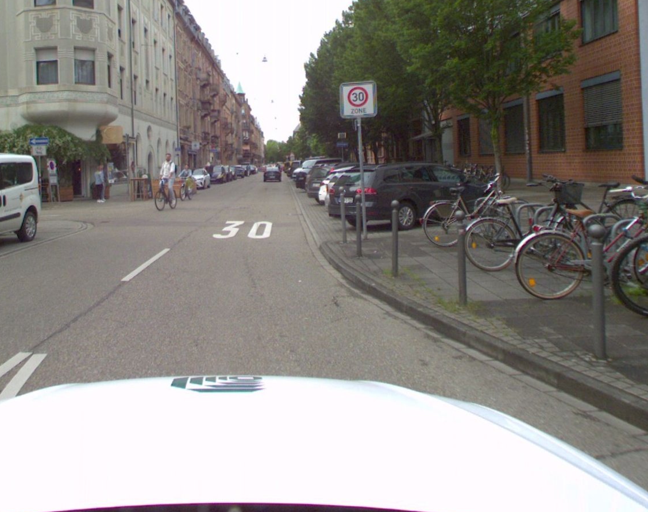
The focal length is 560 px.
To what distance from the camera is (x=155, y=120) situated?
38.3 m

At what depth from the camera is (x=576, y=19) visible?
19.1m

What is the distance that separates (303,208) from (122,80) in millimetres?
17350

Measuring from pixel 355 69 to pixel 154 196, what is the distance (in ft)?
46.6

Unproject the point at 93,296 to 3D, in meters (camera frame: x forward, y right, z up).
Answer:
(6.40, -2.75, -0.51)

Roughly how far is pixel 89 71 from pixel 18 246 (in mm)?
17250

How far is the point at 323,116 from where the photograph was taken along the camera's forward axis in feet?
156

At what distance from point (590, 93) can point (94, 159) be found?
823 inches

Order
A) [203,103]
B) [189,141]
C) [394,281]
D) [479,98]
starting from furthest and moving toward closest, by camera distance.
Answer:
[203,103], [189,141], [479,98], [394,281]

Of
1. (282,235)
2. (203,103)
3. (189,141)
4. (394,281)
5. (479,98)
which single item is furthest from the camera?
(203,103)

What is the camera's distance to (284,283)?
24.5 ft

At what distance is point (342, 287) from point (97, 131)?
72.7ft

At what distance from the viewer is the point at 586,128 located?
22049 mm

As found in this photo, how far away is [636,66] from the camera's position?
18.7 meters

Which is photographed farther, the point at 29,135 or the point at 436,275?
the point at 29,135

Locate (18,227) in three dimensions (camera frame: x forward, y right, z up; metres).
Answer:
(10.42, -6.20, 0.47)

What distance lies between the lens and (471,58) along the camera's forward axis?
1882cm

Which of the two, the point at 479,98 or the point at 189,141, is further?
the point at 189,141

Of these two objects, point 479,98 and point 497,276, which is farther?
point 479,98

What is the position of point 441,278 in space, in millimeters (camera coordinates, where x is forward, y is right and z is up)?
(7358, 1349, -226)

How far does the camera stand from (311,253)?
9969 mm

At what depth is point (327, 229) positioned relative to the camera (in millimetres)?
13553

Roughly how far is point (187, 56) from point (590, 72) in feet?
135
